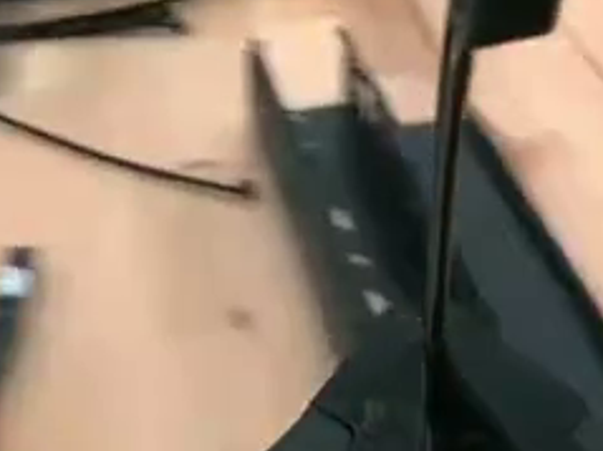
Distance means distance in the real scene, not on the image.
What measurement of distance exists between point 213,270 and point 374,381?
262 millimetres

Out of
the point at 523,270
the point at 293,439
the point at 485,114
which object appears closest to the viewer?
the point at 293,439

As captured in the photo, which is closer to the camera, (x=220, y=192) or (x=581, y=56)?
(x=220, y=192)

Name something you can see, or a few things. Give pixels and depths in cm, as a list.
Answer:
- loose dark strip [112, 159]: 38.3 cm

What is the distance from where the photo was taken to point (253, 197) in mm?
368

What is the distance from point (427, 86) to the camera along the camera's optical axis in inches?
16.80

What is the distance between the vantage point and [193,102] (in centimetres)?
41.6

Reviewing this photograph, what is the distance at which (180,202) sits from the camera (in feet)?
1.20

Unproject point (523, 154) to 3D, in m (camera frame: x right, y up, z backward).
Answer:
(0.108, 0.034, -0.388)

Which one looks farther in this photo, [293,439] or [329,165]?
[329,165]

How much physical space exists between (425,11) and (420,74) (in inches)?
2.55

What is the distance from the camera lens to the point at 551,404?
0.246ft

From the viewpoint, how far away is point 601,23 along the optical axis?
0.47 meters

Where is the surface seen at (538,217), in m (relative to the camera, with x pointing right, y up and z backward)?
(0.102, 0.003, -0.347)

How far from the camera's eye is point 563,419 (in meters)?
0.07

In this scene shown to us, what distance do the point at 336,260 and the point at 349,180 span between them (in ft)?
0.22

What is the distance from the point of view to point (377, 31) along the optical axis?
46.2cm

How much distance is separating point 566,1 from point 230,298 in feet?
0.98
